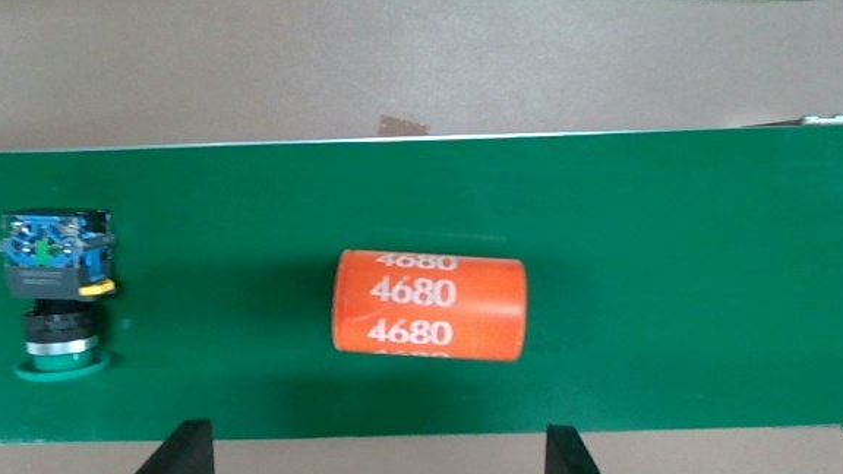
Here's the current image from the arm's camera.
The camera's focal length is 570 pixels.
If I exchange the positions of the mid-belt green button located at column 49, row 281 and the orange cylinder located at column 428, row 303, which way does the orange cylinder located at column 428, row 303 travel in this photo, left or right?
left
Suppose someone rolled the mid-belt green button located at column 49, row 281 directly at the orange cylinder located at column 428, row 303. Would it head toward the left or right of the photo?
right
